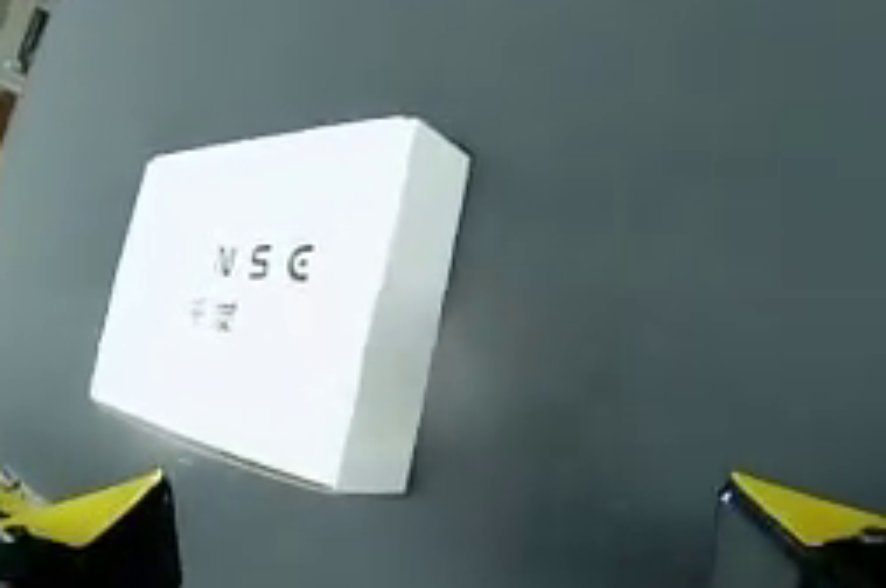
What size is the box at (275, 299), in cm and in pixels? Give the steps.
Actual size ≈ 13.8 cm
Opposite edges: (242, 461), (312, 129)
Size in the image = sqrt((312 - 242)^2 + (461 - 129)^2) = 339 px
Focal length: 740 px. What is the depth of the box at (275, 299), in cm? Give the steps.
Distance from the camera = focal length * actual size / size in the image = 740 * 13.8 / 339 = 30.1 cm
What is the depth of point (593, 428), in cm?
23.4
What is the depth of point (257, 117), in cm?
40.8
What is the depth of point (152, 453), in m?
0.38
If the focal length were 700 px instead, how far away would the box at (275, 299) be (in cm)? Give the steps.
Distance from the camera = focal length * actual size / size in the image = 700 * 13.8 / 339 = 28.5 cm
